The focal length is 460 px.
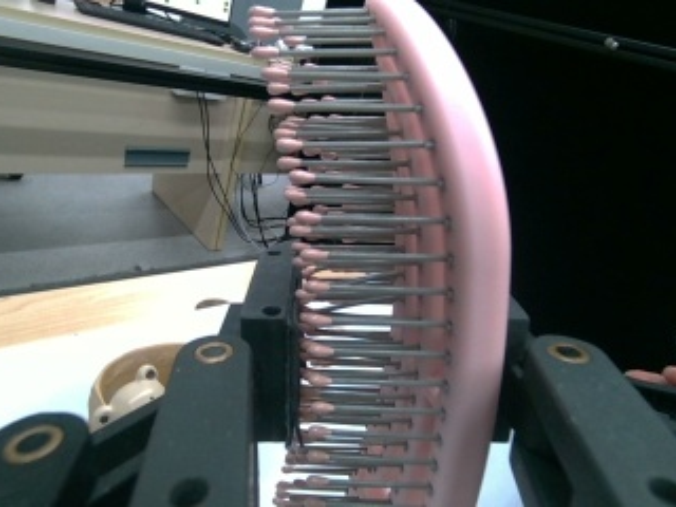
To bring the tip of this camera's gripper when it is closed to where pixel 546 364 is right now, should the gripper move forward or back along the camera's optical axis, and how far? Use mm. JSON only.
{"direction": "back", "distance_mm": 42}

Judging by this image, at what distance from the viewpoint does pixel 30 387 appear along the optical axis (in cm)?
31.6

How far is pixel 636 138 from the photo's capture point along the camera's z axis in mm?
964

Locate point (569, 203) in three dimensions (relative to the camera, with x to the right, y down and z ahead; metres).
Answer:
(0.542, -0.117, 1.100)

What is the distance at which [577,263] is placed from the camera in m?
1.098

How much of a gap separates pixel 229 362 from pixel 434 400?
0.036m

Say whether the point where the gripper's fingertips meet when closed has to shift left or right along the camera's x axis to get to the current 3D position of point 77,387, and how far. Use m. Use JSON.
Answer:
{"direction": "left", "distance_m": 0.197}

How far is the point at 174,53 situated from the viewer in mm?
1292

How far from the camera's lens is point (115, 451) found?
0.212 ft

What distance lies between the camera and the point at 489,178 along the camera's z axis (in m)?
0.072

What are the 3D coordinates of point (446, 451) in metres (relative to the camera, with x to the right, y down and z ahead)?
(0.018, 0.033, 0.078)

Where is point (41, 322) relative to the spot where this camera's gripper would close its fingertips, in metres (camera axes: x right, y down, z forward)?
(-0.271, 0.054, 0.284)

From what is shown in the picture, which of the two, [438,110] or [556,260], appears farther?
[556,260]

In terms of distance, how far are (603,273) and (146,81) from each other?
43.33 inches

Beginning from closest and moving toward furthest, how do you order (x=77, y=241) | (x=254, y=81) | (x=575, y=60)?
1. (x=575, y=60)
2. (x=254, y=81)
3. (x=77, y=241)

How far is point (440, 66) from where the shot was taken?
77 mm

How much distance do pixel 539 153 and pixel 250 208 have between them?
1.119 meters

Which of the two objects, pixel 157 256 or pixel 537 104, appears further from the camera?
pixel 157 256

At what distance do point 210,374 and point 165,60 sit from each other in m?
1.430

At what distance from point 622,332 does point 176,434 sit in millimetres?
1184

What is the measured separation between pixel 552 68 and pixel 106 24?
3.840 feet

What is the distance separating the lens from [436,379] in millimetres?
80

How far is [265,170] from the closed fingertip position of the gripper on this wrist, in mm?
1699

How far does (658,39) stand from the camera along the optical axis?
920mm

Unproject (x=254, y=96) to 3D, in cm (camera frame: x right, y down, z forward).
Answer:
(-22.0, -41.3, 119.4)

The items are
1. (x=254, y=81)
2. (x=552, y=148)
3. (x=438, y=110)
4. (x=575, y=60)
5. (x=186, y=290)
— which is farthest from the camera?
(x=254, y=81)
